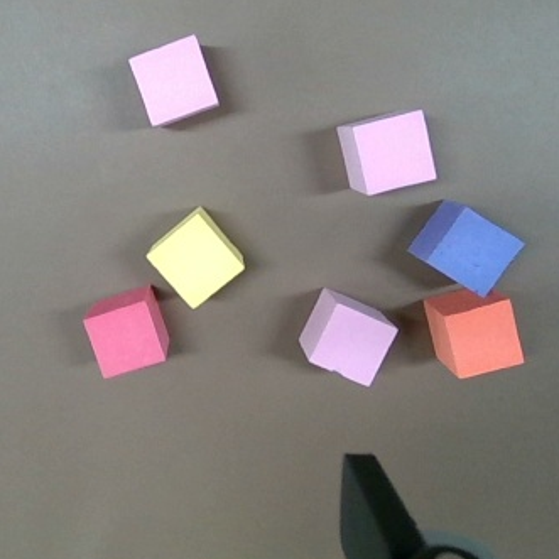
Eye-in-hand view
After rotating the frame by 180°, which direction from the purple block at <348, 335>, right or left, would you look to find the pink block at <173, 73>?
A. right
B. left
A. right
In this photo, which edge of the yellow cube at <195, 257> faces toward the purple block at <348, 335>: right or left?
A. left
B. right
B. right
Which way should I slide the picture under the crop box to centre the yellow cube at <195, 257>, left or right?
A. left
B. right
B. right
